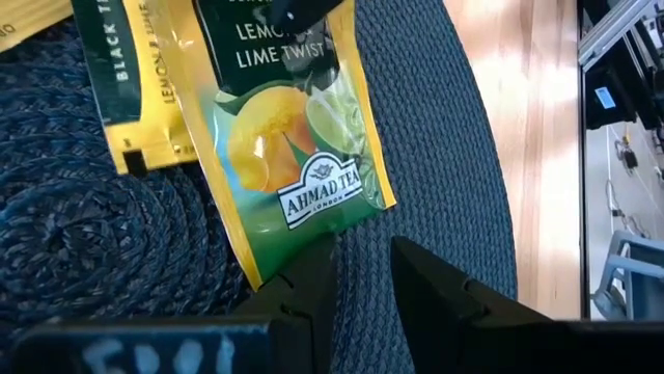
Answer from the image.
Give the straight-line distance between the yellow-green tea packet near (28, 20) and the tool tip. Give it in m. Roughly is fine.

Around 0.10 metres to the yellow-green tea packet near (28, 20).

